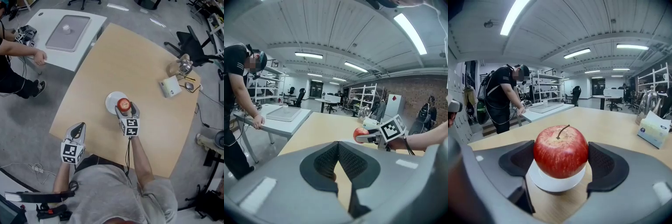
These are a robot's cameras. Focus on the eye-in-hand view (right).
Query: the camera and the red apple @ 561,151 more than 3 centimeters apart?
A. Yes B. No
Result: A. Yes
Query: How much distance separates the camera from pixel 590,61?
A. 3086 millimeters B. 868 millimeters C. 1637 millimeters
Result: A. 3086 millimeters
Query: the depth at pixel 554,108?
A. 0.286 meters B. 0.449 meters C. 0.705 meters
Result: C. 0.705 meters
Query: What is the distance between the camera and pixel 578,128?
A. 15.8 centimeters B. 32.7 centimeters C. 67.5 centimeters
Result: B. 32.7 centimeters
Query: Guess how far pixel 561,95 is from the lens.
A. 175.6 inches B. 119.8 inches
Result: A. 175.6 inches
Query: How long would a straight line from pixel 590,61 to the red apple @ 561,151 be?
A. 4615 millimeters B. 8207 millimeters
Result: A. 4615 millimeters
